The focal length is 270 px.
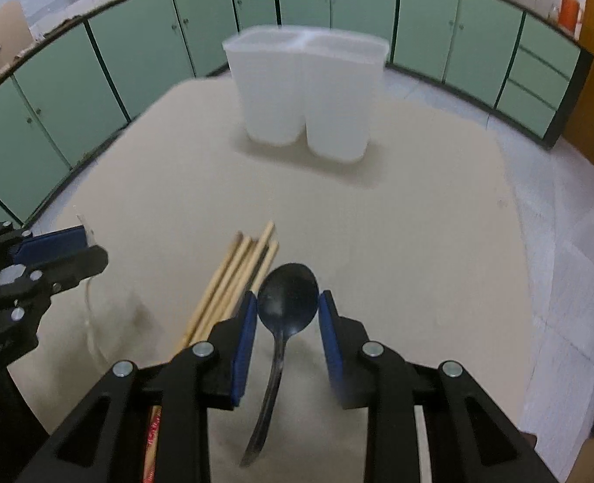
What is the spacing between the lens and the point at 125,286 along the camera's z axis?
0.211 meters

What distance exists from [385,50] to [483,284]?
9.38 inches

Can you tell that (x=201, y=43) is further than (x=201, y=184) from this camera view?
Yes

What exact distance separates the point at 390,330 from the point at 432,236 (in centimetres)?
9.7

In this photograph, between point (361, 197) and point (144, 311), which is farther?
point (361, 197)

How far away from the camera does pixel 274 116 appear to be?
0.274 metres

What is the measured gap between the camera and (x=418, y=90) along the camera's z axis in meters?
1.291

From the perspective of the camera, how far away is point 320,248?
0.224 meters

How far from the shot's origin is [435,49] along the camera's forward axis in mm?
1122

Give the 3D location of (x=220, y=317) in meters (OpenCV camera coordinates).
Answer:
(-0.058, 0.058, 0.193)

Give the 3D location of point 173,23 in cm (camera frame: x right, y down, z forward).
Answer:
(-66.2, -118.6, 97.2)

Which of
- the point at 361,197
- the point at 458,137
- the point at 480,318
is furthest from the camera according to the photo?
the point at 458,137

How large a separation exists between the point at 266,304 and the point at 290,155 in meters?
0.210

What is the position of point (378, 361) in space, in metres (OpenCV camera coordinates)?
(0.025, 0.036, 0.073)

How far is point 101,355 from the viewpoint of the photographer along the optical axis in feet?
0.577

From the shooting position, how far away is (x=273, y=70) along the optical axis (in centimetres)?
21.8

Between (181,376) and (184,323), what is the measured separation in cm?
14.4

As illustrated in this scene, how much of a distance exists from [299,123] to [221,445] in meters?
0.315

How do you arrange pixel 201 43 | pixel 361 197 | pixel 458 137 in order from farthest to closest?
pixel 201 43 → pixel 458 137 → pixel 361 197

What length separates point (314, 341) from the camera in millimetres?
185

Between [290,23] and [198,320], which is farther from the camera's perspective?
[290,23]

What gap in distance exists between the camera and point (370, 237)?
22.7cm

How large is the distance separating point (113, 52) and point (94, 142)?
0.499 meters
